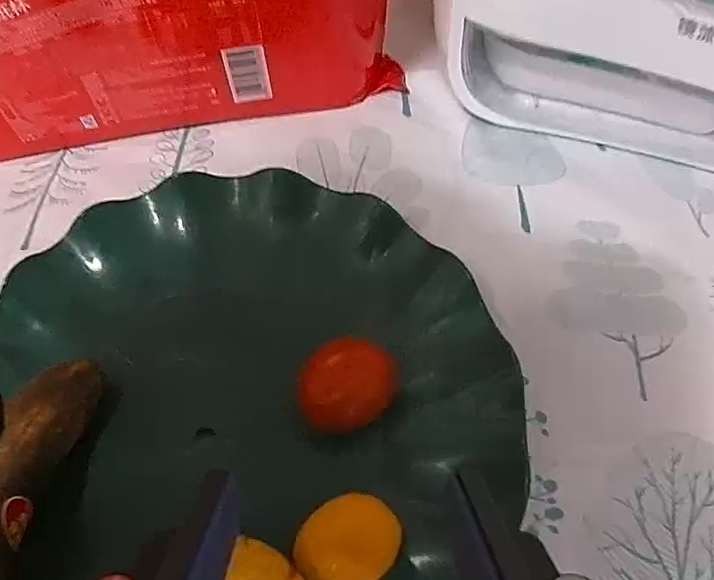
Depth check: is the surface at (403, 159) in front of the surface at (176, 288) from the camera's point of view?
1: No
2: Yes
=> 1
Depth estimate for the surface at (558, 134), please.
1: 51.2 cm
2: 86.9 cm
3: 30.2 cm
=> 3
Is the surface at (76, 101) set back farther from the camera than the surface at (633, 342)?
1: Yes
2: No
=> 1
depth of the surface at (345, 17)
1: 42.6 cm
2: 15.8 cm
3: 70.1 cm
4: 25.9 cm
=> 4
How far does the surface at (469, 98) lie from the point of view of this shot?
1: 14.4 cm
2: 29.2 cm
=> 2
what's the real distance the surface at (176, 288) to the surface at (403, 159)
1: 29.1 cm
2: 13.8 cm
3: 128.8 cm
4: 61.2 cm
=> 2
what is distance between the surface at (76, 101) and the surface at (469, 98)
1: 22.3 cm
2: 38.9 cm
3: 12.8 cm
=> 1
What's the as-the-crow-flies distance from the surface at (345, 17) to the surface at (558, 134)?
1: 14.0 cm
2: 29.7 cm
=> 1
